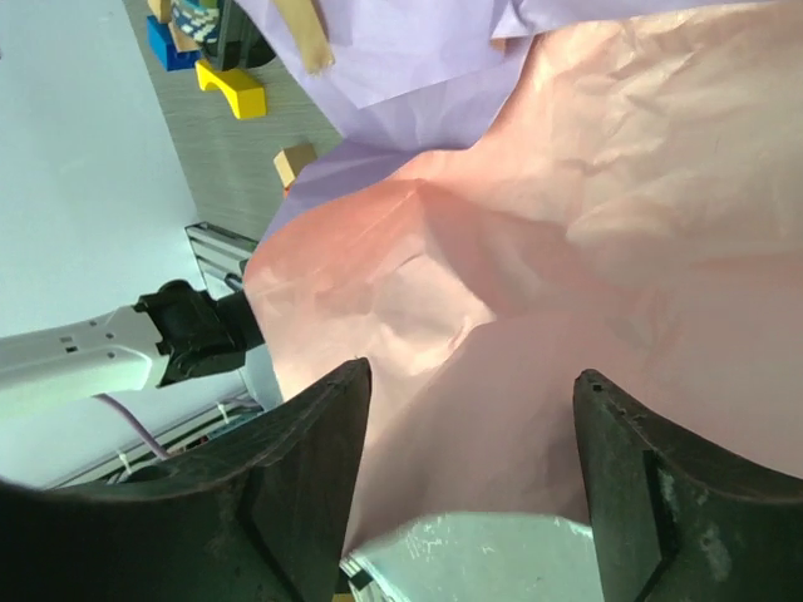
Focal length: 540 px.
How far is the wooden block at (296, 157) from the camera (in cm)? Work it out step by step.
Real size ≈ 3.4 cm
Opposite edges: (278, 175), (309, 145)
Apparent size = sqrt((309 - 278)^2 + (175 - 145)^2) = 43 px
Depth = focal length * real size / apparent size = 540 * 3.4 / 43 = 42.7 cm
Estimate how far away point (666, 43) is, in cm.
19.8
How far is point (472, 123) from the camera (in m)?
0.279
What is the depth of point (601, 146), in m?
0.232
